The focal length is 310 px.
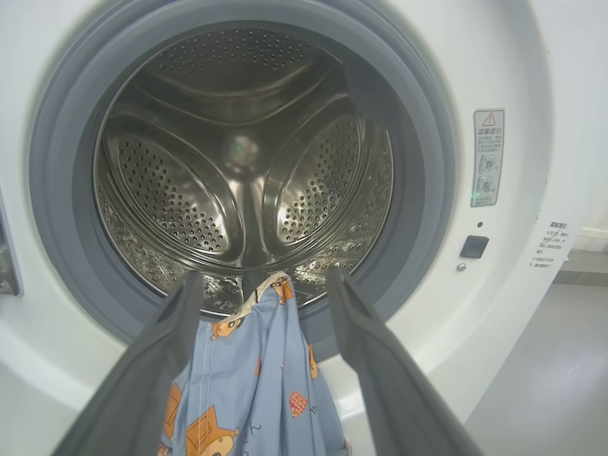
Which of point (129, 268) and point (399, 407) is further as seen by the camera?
point (129, 268)

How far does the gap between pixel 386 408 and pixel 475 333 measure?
12.35 inches

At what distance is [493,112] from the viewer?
0.255 meters

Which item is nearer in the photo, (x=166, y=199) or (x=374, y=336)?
(x=374, y=336)

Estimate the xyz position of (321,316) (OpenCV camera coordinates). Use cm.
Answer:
(2.0, 10.2, 35.2)

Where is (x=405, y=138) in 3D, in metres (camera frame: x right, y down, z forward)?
(0.084, -0.075, 0.270)

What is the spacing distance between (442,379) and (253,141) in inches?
17.78

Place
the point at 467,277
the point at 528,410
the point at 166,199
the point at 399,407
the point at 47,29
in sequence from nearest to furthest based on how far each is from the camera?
1. the point at 399,407
2. the point at 47,29
3. the point at 467,277
4. the point at 166,199
5. the point at 528,410

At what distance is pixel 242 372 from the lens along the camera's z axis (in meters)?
0.272

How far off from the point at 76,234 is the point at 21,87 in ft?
0.336

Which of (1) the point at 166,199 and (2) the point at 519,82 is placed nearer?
(2) the point at 519,82

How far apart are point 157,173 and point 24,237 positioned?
0.378 m

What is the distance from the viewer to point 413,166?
27.7 cm

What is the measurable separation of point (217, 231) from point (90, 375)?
38.7 cm

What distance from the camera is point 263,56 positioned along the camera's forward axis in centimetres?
48.4

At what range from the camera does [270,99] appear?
52.4cm

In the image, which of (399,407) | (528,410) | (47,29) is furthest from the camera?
(528,410)

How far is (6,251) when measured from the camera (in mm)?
203

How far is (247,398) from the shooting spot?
266 mm

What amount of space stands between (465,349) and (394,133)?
235 mm

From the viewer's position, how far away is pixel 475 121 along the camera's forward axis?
0.254 metres

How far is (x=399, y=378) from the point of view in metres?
0.066

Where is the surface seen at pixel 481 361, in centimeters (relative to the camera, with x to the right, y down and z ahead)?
(19.6, 14.8, 34.7)
